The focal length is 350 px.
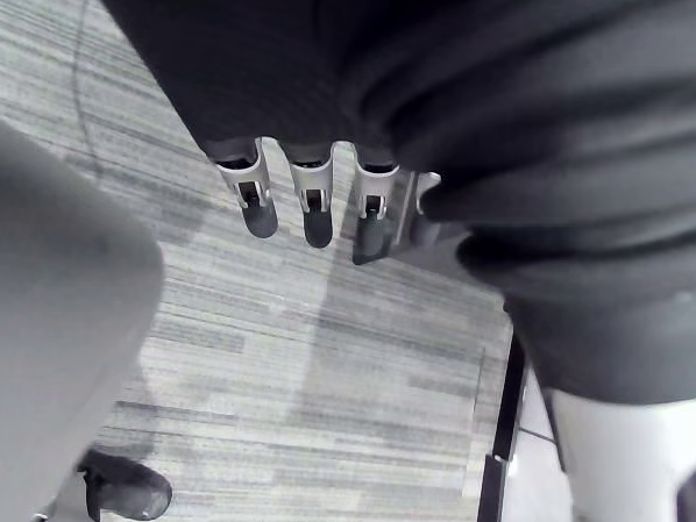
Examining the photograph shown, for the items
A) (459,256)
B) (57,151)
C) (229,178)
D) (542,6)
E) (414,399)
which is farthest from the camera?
(414,399)

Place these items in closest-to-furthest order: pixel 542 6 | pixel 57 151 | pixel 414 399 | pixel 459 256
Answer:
pixel 542 6 → pixel 459 256 → pixel 57 151 → pixel 414 399

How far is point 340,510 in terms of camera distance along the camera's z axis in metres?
0.59

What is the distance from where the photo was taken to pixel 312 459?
585 mm

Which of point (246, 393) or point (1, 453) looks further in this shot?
point (246, 393)

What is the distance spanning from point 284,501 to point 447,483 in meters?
0.28

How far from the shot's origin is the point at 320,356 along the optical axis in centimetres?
60.8

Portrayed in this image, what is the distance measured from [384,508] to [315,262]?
1.529 feet

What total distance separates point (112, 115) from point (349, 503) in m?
0.74

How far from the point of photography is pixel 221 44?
2.77 inches

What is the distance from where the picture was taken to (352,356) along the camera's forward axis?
62.8 centimetres

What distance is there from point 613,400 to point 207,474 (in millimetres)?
620

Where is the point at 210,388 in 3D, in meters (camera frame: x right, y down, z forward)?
(-0.216, 0.202, 0.546)

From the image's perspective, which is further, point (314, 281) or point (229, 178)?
point (314, 281)

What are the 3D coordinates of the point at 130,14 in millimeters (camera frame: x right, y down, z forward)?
(-42, -48, 71)

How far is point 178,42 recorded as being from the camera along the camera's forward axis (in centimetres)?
7.3

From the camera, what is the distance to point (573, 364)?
6.6cm

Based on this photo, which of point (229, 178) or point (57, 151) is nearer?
point (229, 178)

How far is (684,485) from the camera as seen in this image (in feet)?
0.21

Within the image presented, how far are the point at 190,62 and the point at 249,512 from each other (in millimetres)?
655

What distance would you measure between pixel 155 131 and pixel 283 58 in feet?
1.93

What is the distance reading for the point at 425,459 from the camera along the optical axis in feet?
2.13

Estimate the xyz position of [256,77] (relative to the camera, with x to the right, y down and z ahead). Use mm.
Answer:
(-19, -39, 76)
